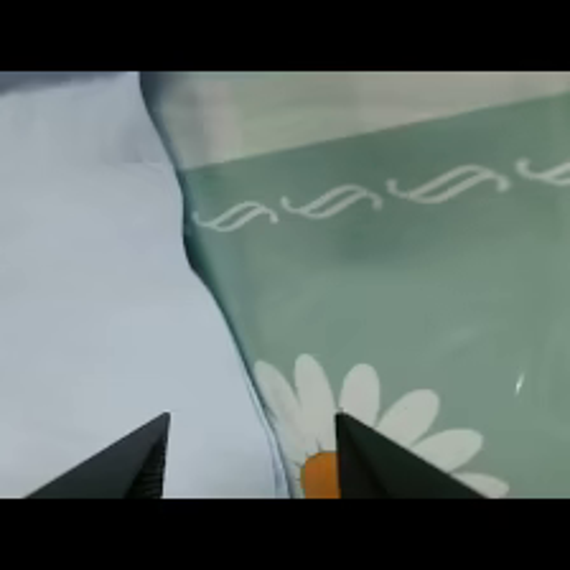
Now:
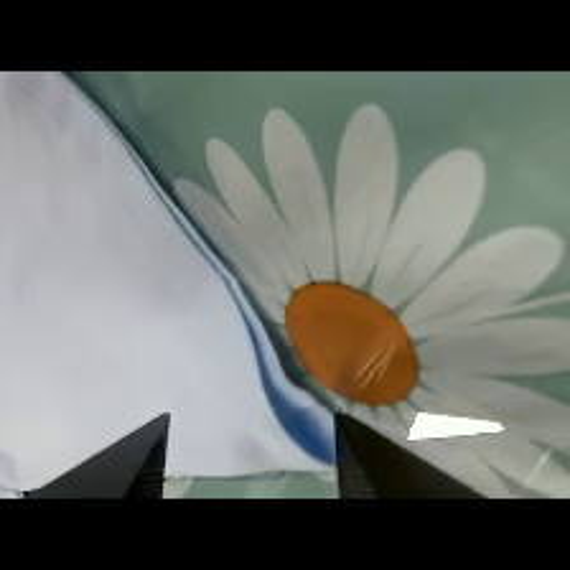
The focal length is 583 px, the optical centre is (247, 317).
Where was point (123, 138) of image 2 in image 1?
[229, 320]
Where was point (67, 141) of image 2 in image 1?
[171, 296]
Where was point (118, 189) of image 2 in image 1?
[203, 342]
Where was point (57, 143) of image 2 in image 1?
[159, 293]
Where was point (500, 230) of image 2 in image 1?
[470, 470]
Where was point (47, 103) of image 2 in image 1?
[167, 268]
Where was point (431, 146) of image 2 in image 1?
[450, 420]
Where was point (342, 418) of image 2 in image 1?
on the gripper
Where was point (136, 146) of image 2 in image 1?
[238, 329]
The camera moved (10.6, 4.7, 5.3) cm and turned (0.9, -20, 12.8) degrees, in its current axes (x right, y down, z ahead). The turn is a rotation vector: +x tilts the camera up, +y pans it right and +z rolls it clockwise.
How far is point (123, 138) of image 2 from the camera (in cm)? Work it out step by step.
In image 1: (229, 320)
Lens distortion: small
Corrected for the turn = (229, 320) rotated by (-0.9, 20, -12.8) degrees = (440, 310)
Parallax in x = 440 - 123 = 317 px
Pixels from centre = 440 - 247 = 193 px
Depth = (focal length × move right - pixels from centre × move ahead) / parallax = (583 × 10.6 - 193 × 5.3) / 317 = (6179.8 - 1022.9) / 317 = 5156.9 / 317 = 16.3 cm
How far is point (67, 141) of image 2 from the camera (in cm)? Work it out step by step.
In image 1: (171, 296)
Lens distortion: small
Corrected for the turn = (171, 296) rotated by (-0.9, 20, -12.8) degrees = (373, 299)
Parallax in x = 373 - 67 = 306 px
Pixels from centre = 373 - 247 = 126 px
Depth = (focal length × move right - pixels from centre × move ahead) / parallax = (583 × 10.6 - 126 × 5.3) / 306 = (6179.8 - 667.8) / 306 = 5512 / 306 = 18.0 cm
